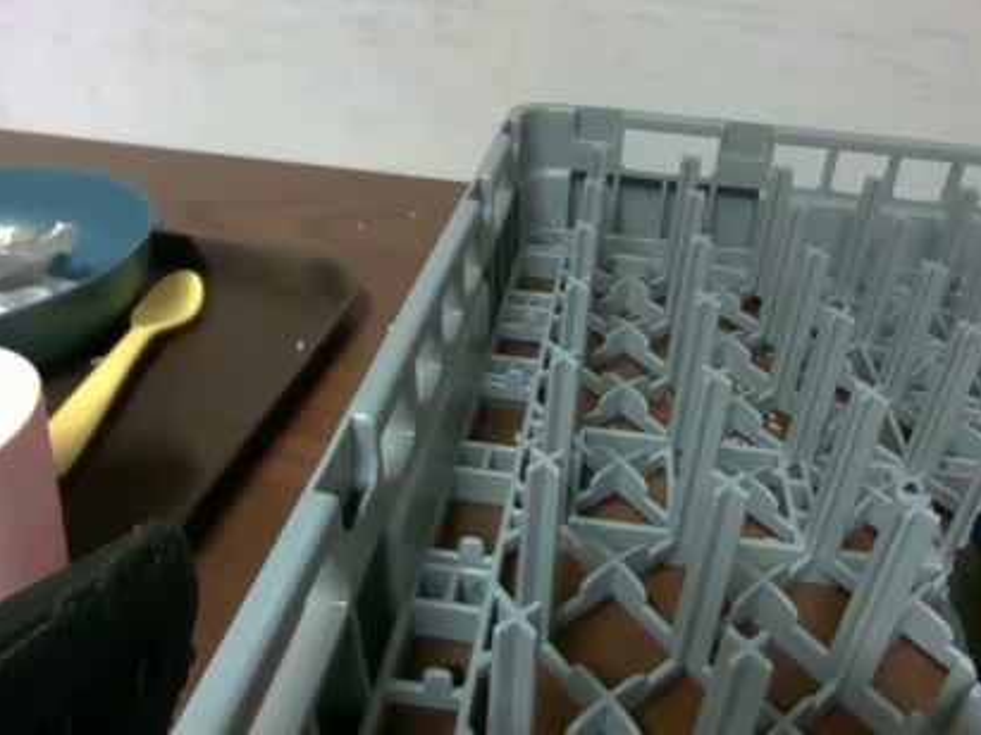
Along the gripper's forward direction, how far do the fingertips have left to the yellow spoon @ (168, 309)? Approximately 30.9 centimeters.
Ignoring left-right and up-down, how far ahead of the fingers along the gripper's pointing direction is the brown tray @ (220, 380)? Approximately 26.0 centimeters.
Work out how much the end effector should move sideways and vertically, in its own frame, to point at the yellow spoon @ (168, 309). Left: 21.7 centimeters / down: 10.8 centimeters.
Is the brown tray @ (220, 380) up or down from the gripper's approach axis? Down.
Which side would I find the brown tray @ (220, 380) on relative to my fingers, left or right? Left.
